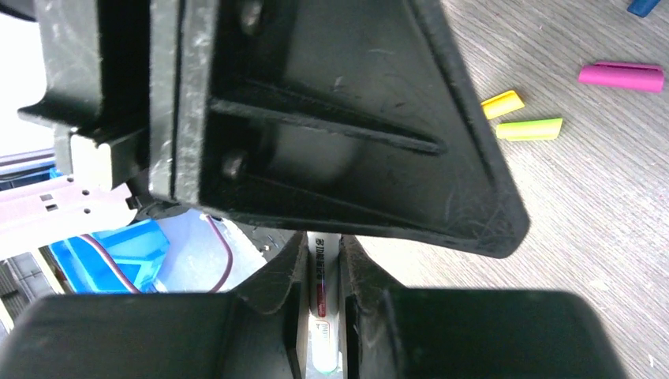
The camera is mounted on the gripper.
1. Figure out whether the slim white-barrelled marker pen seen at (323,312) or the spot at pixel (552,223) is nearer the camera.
Should be the slim white-barrelled marker pen seen at (323,312).
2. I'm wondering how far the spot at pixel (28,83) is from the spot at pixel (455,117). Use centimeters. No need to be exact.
roughly 69 cm
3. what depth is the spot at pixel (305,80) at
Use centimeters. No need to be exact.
That's 7 cm.
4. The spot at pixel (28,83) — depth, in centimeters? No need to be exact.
It's roughly 53 cm from the lens.
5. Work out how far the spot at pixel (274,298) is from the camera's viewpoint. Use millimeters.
The camera is 73 mm from the spot at pixel (274,298).
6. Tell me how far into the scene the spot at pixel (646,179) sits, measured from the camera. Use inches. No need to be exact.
9 in, roughly.
